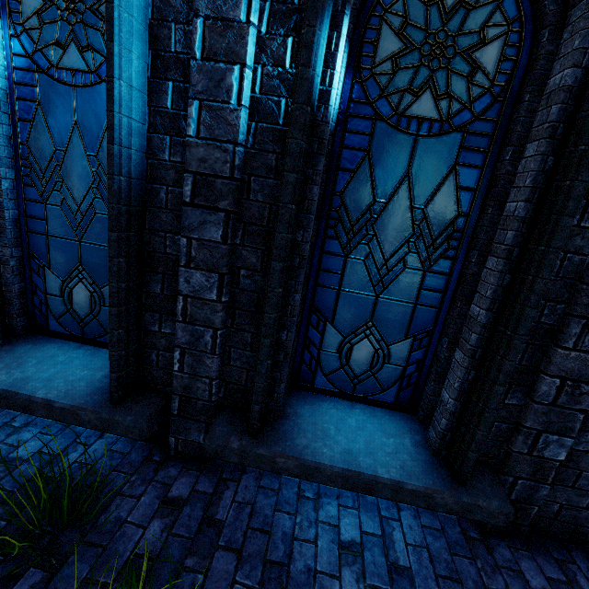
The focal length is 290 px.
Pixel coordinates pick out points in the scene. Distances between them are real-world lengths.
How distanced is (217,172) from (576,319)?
2839 mm

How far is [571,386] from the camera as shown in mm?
2268

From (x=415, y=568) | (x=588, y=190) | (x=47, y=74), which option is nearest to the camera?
(x=588, y=190)

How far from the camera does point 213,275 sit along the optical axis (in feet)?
7.86

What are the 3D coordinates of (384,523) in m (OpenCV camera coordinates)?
(0.79, 2.02, 2.60)

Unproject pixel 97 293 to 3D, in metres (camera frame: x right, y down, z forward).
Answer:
(-2.08, -0.01, 3.10)

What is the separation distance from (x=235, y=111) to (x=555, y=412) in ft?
11.0

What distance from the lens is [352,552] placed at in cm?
233

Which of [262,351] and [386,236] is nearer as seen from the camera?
[262,351]

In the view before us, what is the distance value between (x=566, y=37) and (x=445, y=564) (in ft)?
12.7

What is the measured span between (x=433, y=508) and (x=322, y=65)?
335cm

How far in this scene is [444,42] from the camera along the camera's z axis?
2203mm

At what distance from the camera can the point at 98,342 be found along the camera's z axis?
3254 mm

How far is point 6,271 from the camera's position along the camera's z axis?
3039mm

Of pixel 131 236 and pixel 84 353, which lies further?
pixel 84 353

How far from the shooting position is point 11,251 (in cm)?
299

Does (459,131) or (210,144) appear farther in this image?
(459,131)

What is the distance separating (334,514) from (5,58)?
4987mm

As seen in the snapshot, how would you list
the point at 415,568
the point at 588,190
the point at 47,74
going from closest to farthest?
the point at 588,190, the point at 415,568, the point at 47,74

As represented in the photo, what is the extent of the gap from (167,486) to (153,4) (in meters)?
3.74

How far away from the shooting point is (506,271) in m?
2.12

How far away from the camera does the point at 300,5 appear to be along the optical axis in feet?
6.31

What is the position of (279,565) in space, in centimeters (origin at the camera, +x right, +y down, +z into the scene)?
(-11, 199, 217)
